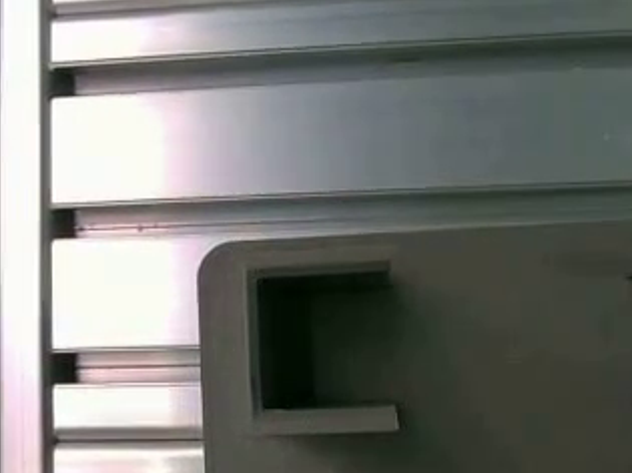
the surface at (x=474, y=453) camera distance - 199 mm.
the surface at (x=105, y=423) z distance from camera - 210 mm.
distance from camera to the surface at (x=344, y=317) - 202 mm.
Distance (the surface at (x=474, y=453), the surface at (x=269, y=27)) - 124 mm.
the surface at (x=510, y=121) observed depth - 214 mm.
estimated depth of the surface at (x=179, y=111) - 219 mm.
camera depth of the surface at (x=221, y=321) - 199 mm.
